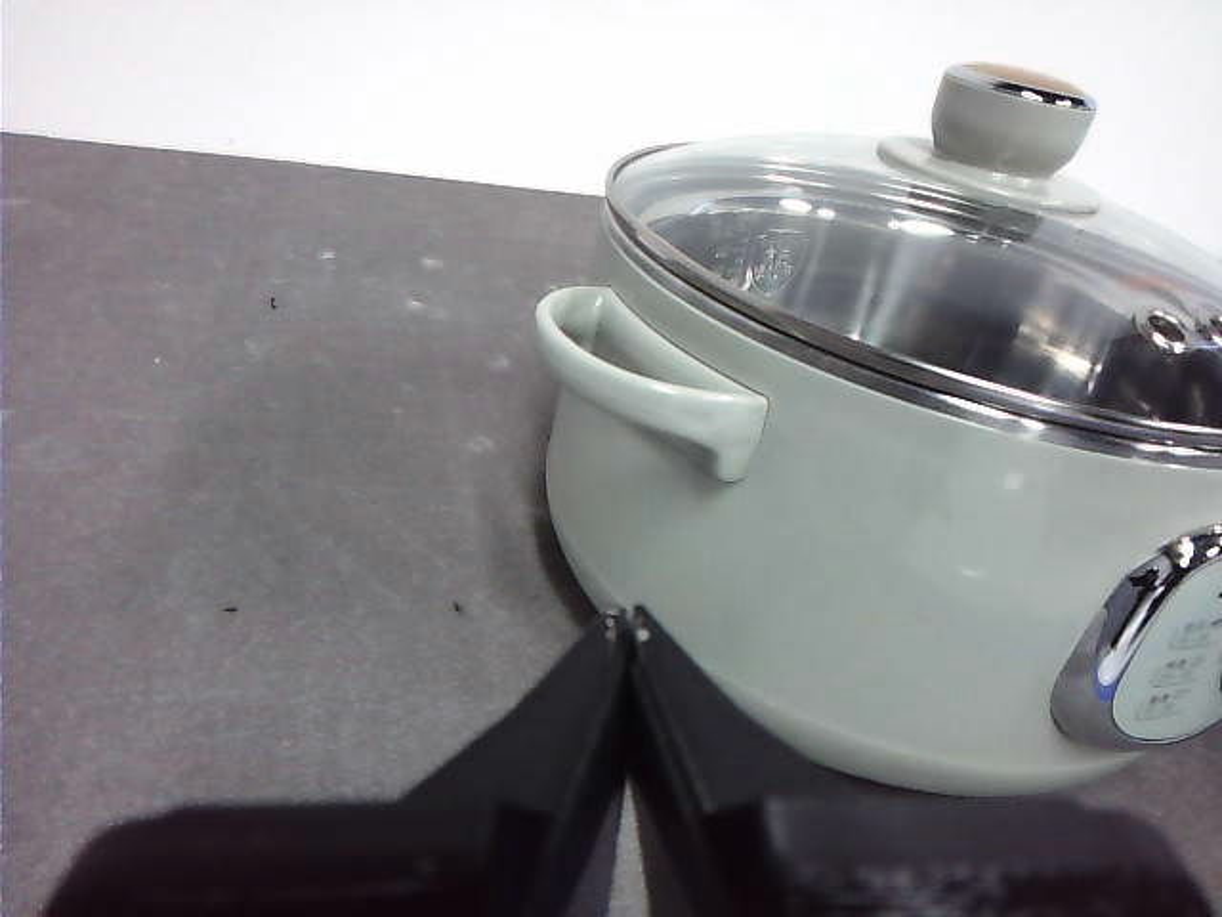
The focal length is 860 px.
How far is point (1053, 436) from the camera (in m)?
0.191
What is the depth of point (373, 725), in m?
0.259
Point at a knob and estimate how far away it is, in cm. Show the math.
Location: (1003, 119)
Opposite edges: (936, 102), (1083, 139)
Span in the image = √((1083 − 936)² + (139 − 102)²) = 152 px
Physical span ≈ 4.4 cm
Distance = focal length × physical span ÷ span in the image = 860 × 4.4 ÷ 152 = 24.9 cm
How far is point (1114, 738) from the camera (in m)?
0.233
